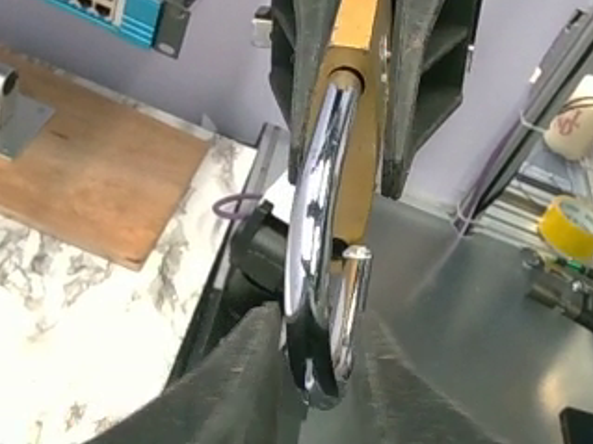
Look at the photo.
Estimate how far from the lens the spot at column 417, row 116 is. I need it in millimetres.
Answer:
231 millimetres
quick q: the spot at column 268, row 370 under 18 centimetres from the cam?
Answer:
yes
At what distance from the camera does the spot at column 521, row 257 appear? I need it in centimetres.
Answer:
99 centimetres
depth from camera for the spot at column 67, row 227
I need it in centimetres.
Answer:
75 centimetres
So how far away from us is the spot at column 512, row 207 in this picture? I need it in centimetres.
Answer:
106 centimetres
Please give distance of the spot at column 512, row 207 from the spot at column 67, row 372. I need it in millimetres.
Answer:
678 millimetres
